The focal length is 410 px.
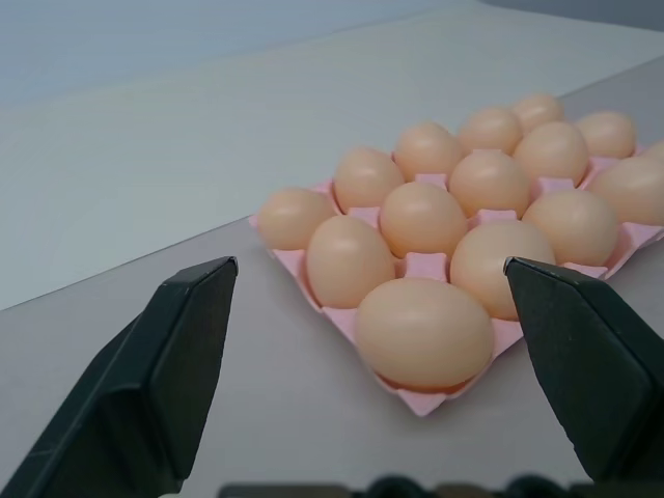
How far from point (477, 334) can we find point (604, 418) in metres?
0.07

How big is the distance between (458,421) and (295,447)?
0.06m

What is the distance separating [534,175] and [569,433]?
0.18 meters

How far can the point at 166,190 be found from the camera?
11.97 inches

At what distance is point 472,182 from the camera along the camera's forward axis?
20.4cm

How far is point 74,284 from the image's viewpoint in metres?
0.23

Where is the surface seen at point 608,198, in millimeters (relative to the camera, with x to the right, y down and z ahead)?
(135, -26, 199)

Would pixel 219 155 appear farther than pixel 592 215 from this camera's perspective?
Yes

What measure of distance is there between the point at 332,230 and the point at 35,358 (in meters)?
0.15

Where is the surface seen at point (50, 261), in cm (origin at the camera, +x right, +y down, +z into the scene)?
(-17.2, 0.6, 24.6)

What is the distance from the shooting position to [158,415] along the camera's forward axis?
0.202 feet

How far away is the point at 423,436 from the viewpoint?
0.497 ft

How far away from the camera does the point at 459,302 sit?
5.52 inches

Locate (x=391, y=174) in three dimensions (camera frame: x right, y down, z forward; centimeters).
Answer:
(3.1, -4.1, 21.7)

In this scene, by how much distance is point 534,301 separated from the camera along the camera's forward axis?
91 millimetres

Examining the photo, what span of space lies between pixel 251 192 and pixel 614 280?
22.8cm

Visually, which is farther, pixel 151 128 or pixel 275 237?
pixel 151 128

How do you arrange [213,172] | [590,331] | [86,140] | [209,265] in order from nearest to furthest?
[590,331]
[209,265]
[213,172]
[86,140]

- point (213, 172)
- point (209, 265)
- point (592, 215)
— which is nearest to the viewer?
point (209, 265)

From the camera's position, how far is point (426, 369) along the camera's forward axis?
13.4 centimetres

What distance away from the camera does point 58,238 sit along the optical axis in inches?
10.41

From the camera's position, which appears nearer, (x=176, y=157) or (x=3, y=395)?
(x=3, y=395)

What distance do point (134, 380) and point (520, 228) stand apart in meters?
0.15
